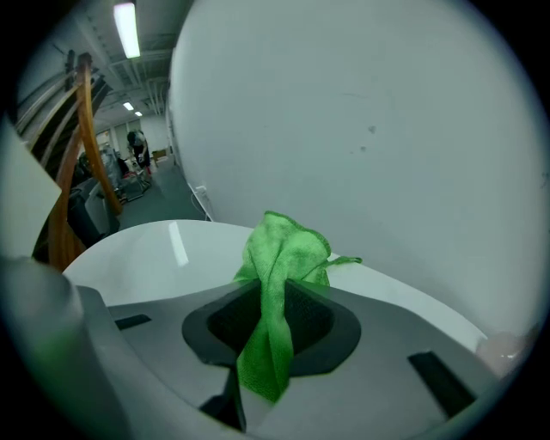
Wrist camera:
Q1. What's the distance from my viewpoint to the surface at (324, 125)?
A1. Approximately 160 mm

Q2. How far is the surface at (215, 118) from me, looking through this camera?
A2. Approximately 404 mm

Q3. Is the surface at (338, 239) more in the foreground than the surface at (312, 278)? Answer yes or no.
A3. No

